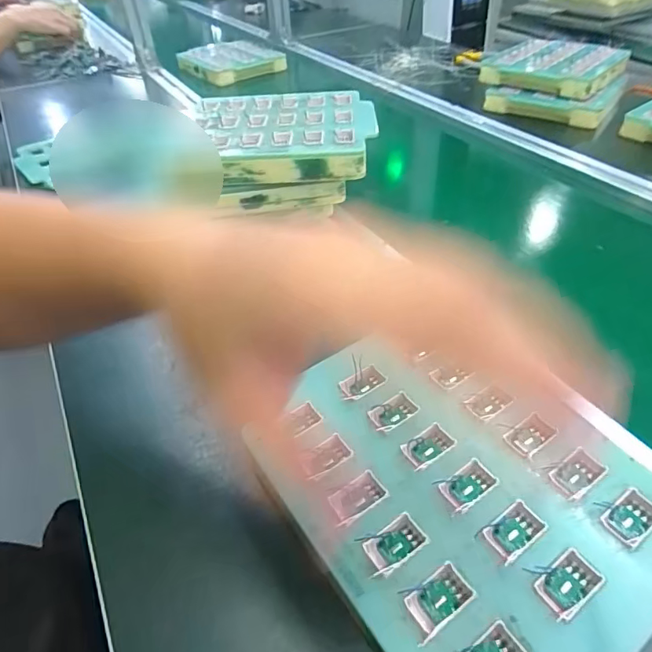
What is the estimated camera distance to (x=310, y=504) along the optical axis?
26.5 centimetres

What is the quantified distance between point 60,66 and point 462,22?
35.94 inches

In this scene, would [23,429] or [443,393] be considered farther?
[23,429]

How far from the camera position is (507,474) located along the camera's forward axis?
10.64 inches

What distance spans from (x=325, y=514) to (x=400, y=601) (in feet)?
0.187

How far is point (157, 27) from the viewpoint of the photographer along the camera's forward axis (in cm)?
197.2

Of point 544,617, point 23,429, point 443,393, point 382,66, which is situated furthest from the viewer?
point 382,66

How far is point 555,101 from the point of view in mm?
701

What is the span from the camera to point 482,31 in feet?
3.669

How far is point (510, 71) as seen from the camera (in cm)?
72.1

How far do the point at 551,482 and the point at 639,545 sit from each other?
0.048 meters

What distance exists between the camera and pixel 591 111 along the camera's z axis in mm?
682

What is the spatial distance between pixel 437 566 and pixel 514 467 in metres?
0.077

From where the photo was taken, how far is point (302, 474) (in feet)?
0.925

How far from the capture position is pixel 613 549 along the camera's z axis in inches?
9.32

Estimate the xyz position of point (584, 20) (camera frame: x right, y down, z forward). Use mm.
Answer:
(566, -669, 1018)

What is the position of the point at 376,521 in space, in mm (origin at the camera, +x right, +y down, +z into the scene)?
(28, 107, 253)

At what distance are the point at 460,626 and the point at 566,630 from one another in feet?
0.156

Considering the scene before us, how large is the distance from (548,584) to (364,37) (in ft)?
4.499

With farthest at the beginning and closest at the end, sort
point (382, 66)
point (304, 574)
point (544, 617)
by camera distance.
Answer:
point (382, 66) → point (304, 574) → point (544, 617)

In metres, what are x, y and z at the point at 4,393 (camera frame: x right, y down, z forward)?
(-0.528, 0.110, 0.765)

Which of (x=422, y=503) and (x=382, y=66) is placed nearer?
(x=422, y=503)
